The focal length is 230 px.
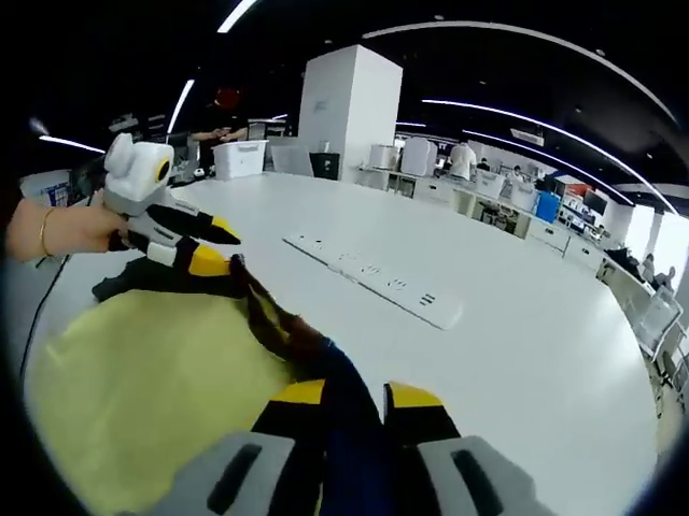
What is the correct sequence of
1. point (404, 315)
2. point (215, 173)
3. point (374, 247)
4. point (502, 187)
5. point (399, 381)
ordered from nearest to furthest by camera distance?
1. point (399, 381)
2. point (404, 315)
3. point (374, 247)
4. point (215, 173)
5. point (502, 187)

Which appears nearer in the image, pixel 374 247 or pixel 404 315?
pixel 404 315

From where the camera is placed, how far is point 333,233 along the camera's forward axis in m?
0.415

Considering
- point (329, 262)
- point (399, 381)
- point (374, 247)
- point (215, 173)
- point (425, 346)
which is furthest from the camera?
point (215, 173)

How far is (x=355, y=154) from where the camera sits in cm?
246.1

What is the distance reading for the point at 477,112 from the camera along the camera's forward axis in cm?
379.8

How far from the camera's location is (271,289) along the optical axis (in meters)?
0.248

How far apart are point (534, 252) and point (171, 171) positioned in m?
5.370

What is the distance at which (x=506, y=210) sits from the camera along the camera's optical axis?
131.84 inches

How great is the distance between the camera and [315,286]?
264 millimetres

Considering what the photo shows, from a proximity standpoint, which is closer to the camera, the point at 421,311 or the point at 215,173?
the point at 421,311

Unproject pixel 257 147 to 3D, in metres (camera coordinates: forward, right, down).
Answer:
(1.107, -0.574, -0.772)

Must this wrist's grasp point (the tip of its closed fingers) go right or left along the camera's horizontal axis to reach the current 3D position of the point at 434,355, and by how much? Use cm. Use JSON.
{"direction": "right", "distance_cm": 6.1}

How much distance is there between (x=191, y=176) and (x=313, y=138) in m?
1.903

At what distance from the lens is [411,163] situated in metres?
1.989

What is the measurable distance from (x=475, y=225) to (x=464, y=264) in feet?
1.114

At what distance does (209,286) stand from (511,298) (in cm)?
41.1

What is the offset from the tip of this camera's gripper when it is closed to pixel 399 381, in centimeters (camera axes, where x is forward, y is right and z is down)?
(3.5, 2.5, 2.7)

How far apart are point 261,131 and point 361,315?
7.575m

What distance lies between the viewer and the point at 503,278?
0.333 m

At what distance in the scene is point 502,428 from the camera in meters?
0.117

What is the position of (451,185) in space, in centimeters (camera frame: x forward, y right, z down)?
(182.1, 89.4, -83.8)

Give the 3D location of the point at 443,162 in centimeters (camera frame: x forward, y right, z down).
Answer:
(415.3, 190.8, -244.7)

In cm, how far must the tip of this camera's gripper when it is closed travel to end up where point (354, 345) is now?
6.5

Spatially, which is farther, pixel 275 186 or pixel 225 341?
pixel 275 186

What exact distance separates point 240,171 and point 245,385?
52.47 inches

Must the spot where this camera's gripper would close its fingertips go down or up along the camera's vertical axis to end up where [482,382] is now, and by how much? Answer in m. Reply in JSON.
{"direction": "down", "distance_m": 0.037}
